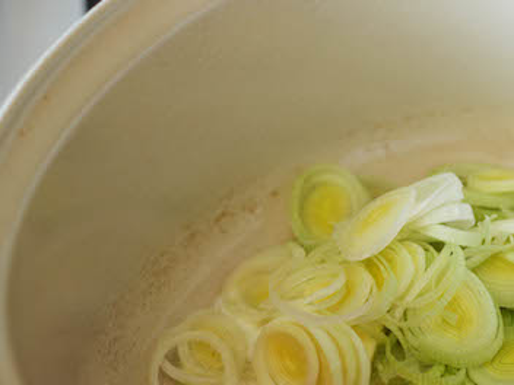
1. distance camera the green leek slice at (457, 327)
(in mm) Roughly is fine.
437 millimetres
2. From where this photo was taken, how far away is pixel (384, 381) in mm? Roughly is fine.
439 millimetres
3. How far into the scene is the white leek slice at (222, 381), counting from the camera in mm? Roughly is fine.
438 millimetres
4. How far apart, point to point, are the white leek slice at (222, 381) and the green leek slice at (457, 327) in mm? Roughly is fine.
73 millimetres
